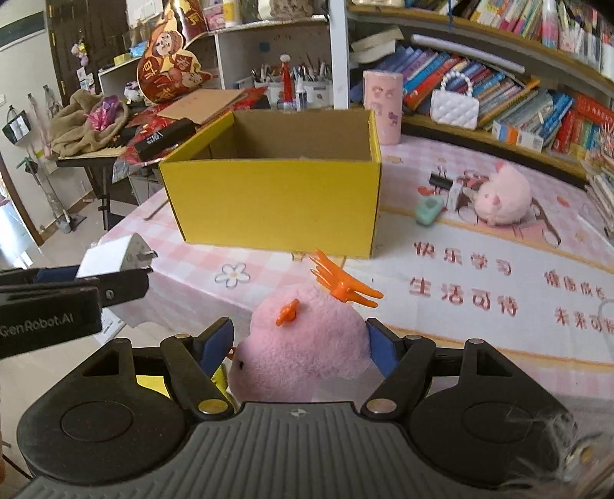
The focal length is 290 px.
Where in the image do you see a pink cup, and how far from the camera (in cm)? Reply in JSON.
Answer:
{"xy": [382, 107], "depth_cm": 53.4}

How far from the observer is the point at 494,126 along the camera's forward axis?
56.2 cm

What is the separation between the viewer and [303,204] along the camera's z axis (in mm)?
292

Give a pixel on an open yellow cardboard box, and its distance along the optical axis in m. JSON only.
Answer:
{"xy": [276, 200], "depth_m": 0.295}

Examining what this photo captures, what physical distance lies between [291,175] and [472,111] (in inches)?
23.54

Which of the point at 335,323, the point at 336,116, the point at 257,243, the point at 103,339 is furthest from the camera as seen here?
the point at 103,339

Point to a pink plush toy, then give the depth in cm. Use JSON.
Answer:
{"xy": [302, 338], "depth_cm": 11.2}

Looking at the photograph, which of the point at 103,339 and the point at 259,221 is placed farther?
the point at 103,339

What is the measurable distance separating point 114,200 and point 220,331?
237.2cm

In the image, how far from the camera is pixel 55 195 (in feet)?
5.591

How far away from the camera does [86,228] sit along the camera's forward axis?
182.4 centimetres

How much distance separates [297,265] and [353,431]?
280mm

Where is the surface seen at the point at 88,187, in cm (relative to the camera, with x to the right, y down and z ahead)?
(-195.6, -63.4, 210.8)

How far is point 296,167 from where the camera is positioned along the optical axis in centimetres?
26.4

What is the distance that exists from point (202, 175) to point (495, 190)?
1.296 ft

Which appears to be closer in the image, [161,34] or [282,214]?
[282,214]

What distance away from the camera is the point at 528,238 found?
33.7 cm

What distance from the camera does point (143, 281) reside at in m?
0.160

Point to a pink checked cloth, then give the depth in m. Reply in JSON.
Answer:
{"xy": [479, 245], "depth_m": 0.333}

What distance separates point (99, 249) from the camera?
17.2 centimetres

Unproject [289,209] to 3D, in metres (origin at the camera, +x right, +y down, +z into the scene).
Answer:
(-0.008, -0.049, 0.300)

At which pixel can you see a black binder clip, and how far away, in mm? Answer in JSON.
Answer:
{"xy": [441, 180], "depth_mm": 434}
